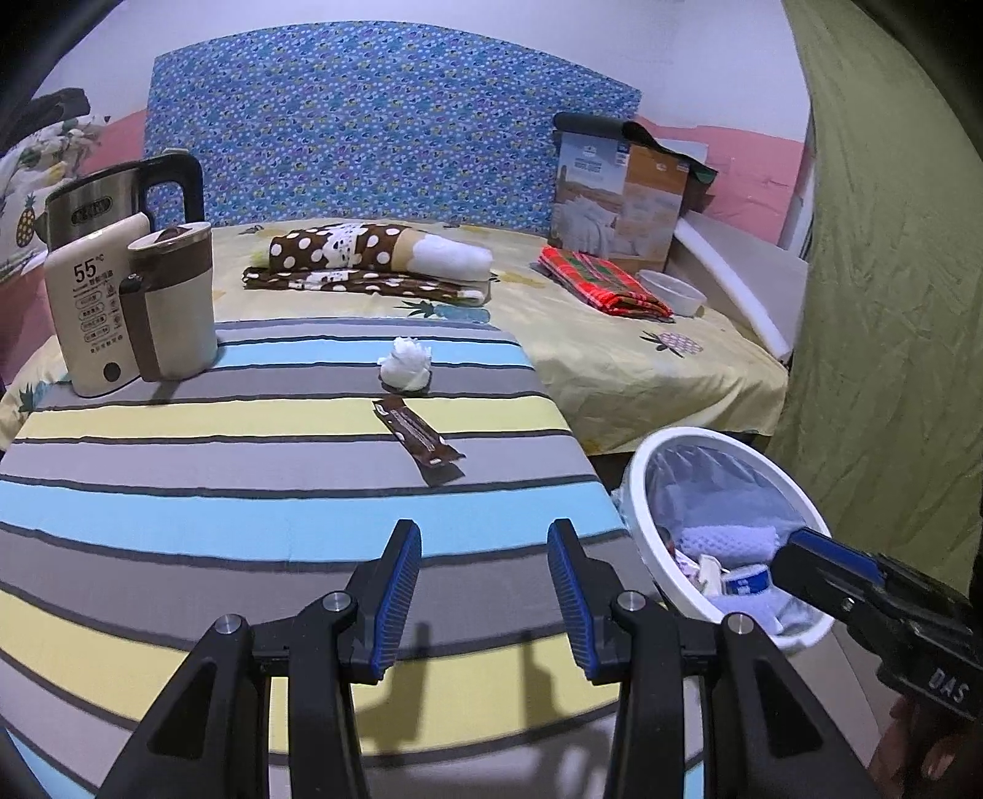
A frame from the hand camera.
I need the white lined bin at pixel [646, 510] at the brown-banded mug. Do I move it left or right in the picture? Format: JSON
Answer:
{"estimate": "left"}
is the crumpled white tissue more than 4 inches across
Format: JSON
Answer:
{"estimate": false}
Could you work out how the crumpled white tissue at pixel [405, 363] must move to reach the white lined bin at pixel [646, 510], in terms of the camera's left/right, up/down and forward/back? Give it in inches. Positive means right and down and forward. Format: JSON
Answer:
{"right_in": 6.9, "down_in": 4.3, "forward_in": -1.9}
